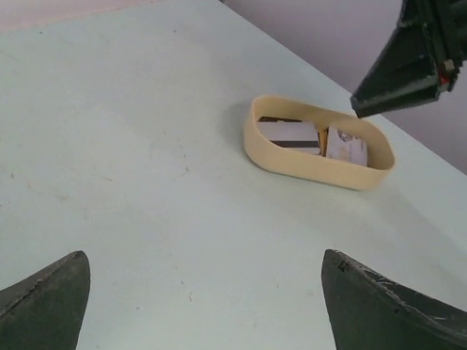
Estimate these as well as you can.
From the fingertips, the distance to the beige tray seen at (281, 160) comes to 0.329 m.
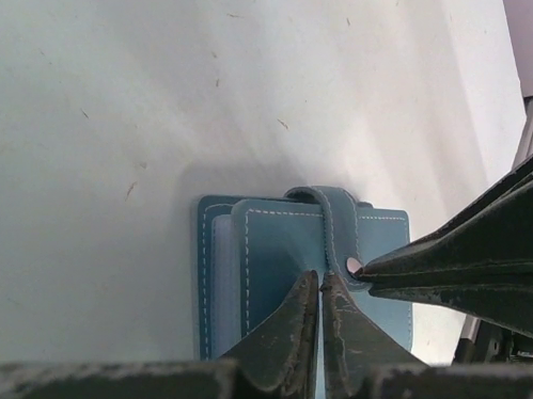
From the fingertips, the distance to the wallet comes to 0.023 m.
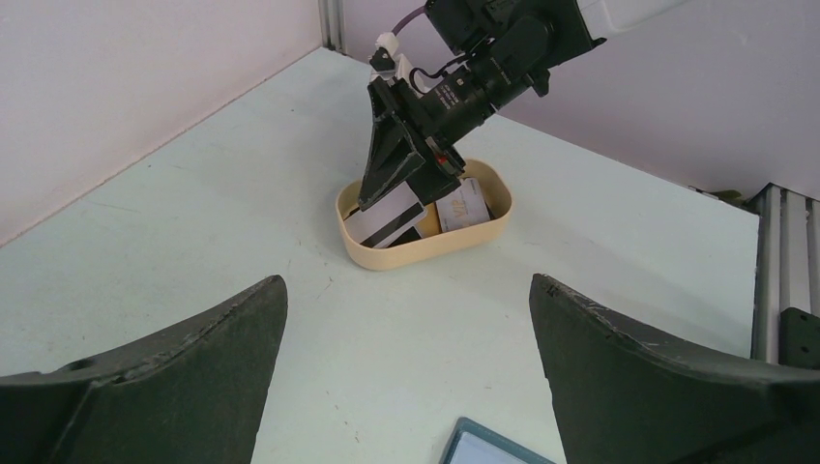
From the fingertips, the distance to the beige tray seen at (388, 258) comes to 0.267 m.
